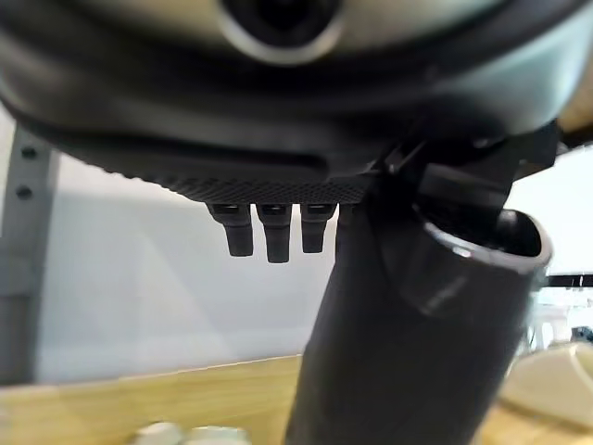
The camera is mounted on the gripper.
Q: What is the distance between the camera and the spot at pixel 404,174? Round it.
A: 0.06 meters
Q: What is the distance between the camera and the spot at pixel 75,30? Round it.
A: 0.04 meters
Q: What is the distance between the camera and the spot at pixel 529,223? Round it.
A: 0.07 meters
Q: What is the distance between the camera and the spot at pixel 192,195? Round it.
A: 0.08 meters
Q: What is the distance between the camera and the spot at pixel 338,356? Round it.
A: 0.07 meters
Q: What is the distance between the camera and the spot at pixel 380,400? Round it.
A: 0.07 meters
